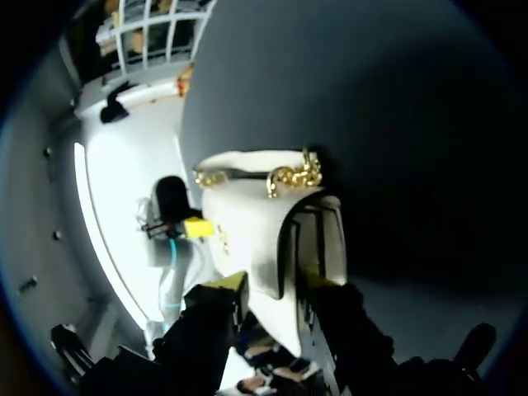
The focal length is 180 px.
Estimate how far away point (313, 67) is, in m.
0.079
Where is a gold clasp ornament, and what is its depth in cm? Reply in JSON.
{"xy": [305, 176], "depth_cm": 10.2}
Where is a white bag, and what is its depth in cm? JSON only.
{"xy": [252, 223], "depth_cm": 10.7}
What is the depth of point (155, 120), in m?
2.060
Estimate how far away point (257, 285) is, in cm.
10.7
